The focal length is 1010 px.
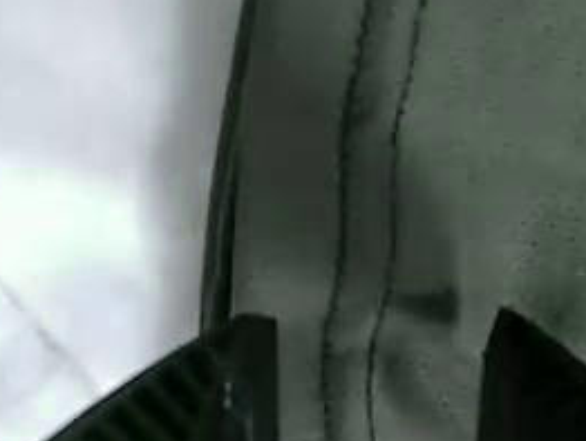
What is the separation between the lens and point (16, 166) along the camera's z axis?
148mm

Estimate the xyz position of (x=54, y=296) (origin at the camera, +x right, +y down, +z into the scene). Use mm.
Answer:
(-38, 12, 164)

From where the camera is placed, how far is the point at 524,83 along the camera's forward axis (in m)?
0.130

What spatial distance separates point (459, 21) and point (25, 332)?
8.7 cm

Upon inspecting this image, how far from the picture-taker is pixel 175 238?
159mm

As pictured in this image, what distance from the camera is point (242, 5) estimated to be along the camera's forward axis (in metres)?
0.131

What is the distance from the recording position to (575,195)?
13.7 cm

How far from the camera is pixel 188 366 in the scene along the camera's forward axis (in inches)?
4.72

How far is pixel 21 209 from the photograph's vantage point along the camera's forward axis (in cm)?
15.4

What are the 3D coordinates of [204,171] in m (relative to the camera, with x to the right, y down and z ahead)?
(-0.013, -0.007, 0.151)

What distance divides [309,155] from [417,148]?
0.047ft

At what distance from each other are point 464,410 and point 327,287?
0.097ft

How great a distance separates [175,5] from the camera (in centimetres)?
13.4

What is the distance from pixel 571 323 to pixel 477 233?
0.068ft

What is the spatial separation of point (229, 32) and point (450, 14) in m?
0.030

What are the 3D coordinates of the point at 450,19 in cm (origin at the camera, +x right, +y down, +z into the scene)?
(1.9, -2.5, 12.5)

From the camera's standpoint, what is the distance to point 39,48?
0.448 feet

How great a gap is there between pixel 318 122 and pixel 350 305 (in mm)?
29
